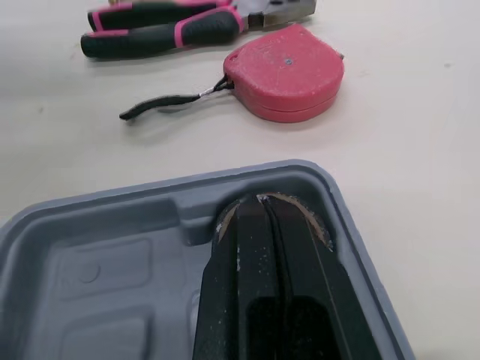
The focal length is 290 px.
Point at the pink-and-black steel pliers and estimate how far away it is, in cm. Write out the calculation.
Pixel: (136, 37)
Endpoints: (91, 32), (293, 20)
Size in pixels = √((293 − 91)² + (32 − 20)²) = 202 px
True size ≈ 13.4 cm
Distance = focal length × true size / size in pixels = 290 × 13.4 / 202 = 19.2 cm
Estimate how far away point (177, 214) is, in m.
0.114
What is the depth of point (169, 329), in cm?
9.7
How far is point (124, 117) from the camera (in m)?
0.152
